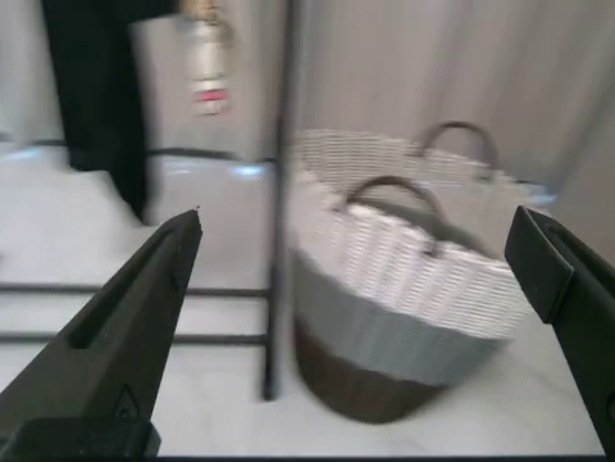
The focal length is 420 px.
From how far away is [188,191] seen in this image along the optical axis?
4.612 feet

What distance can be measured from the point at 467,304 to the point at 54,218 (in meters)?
1.153

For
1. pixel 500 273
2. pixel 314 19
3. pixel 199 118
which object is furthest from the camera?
pixel 199 118

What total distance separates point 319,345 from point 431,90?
3.456 feet

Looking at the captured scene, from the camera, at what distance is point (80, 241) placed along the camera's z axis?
45.11 inches

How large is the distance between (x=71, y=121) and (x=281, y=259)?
0.458 meters

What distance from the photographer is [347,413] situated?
2.594 ft

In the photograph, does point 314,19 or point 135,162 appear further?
point 314,19

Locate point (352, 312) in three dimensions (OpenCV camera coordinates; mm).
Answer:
(73, 130, 659)

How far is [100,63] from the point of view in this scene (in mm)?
554

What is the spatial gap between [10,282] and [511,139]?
166.3 cm

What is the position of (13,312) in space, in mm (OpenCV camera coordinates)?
(-654, 181, 935)

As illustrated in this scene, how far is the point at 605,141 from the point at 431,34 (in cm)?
63.4

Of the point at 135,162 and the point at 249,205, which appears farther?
the point at 249,205

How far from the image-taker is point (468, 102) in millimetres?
1446

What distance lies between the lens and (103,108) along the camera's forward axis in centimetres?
59.2

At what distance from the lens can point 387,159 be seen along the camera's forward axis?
83.3 cm

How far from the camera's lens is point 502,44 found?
132.2 cm

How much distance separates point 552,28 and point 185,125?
4.286 feet

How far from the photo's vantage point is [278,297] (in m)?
0.953

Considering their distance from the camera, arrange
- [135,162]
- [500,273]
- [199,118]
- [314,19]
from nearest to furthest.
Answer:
1. [500,273]
2. [135,162]
3. [314,19]
4. [199,118]

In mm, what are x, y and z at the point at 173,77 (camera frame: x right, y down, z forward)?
(-464, -533, 1450)

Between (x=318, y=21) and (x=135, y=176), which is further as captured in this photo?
(x=318, y=21)
